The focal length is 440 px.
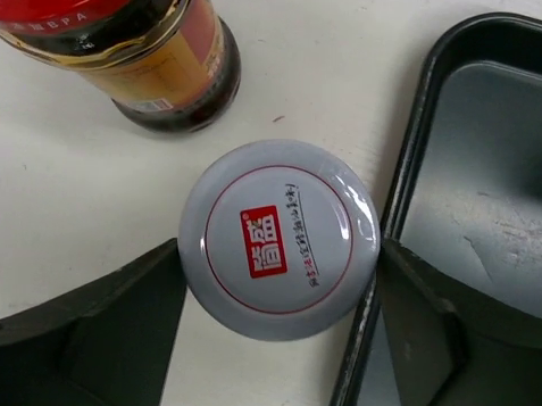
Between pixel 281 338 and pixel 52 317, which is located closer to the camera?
pixel 52 317

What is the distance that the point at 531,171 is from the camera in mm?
222

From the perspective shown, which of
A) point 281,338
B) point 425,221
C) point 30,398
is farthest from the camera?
point 425,221

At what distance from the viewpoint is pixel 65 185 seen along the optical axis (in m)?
0.24

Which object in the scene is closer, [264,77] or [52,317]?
[52,317]

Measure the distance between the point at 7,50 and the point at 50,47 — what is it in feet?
0.52

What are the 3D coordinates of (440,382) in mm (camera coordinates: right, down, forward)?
(32, 34, 82)

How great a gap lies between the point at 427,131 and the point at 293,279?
0.13m

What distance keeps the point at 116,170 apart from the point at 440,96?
174 millimetres

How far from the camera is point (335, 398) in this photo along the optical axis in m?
0.20

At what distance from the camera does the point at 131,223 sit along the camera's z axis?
9.20 inches

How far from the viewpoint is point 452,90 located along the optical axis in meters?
0.23

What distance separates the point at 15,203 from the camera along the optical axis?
238mm

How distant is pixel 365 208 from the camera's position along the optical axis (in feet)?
0.44

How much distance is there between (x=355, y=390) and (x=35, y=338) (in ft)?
0.59

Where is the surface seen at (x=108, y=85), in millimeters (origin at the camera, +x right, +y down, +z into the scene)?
(-55, -40, 153)

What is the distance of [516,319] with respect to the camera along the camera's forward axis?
7.7cm

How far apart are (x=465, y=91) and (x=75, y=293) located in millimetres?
208

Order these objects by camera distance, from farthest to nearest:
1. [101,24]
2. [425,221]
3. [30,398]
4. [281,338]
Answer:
[425,221], [281,338], [101,24], [30,398]

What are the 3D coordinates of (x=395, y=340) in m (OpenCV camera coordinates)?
(0.034, 0.038, 0.119)

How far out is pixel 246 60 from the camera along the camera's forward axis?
9.24 inches

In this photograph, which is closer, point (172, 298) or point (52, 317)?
point (52, 317)

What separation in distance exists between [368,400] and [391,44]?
0.604ft
